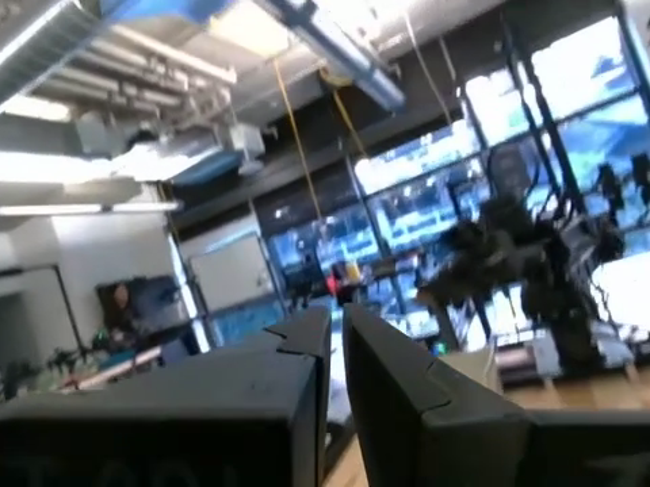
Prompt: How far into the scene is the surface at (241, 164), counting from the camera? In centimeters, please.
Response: 481.7

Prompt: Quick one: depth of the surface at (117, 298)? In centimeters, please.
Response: 428.1

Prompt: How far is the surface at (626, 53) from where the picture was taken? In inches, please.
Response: 149.2

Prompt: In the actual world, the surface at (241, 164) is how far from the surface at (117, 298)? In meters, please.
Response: 1.932

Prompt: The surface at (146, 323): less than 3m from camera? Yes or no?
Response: No.

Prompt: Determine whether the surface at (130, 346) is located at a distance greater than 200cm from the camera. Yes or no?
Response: Yes.

